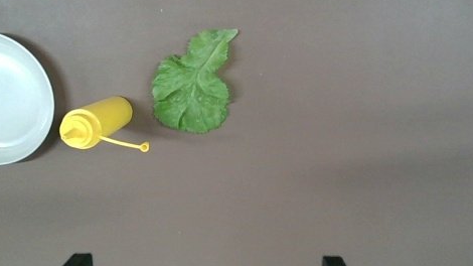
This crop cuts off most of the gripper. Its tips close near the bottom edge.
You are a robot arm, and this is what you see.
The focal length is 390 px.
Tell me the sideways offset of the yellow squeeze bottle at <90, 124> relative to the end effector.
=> left: 0.15 m
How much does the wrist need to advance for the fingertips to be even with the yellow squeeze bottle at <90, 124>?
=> roughly 0.29 m
